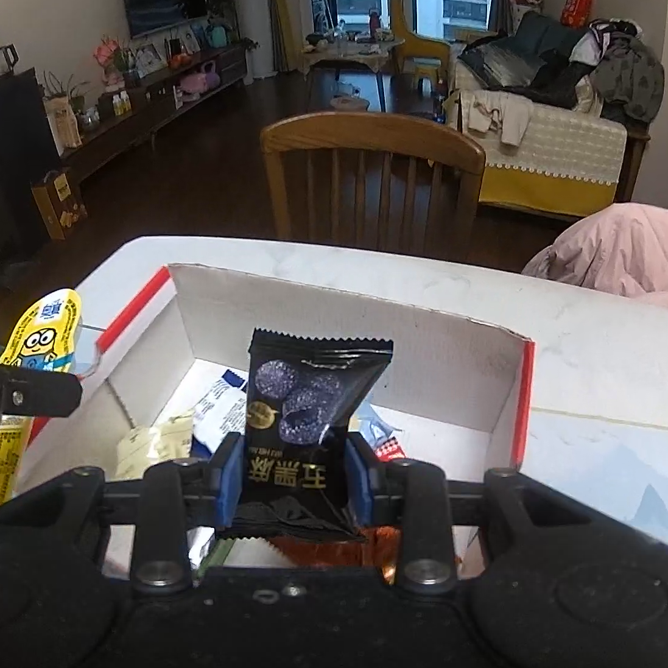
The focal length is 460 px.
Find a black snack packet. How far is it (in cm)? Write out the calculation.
Pixel: (306, 387)
Edge pixels: (297, 536), (322, 339)
Apparent size = √((322 - 297)² + (536 - 339)²) = 199 px
Real size ≈ 6.4 cm
Depth = focal length · real size / apparent size = 460 · 6.4 / 199 = 14.8 cm
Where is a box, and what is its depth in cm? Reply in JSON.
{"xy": [59, 203], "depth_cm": 202.7}
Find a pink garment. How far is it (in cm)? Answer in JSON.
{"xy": [651, 255], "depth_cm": 52.1}
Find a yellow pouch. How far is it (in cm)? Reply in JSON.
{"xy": [46, 332], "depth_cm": 19.2}
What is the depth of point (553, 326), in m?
0.410
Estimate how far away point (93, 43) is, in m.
2.396
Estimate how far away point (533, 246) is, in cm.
168.1
